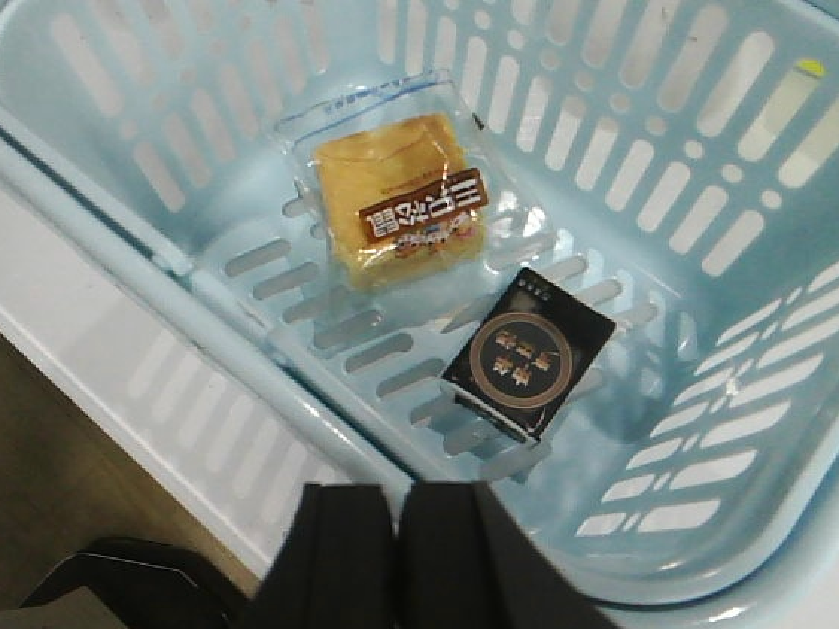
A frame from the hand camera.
Q1. For a 8.9 centimeters opening, is the tissue narrow enough?
A1. yes

Q2. What would a ruler say the tissue is, lengthwise?
A2. 7.4 centimeters

Q3. Compute the norm of the vector from the bread seen at (403, 219) to the tissue seen at (529, 352).
A3. 8.9 centimeters

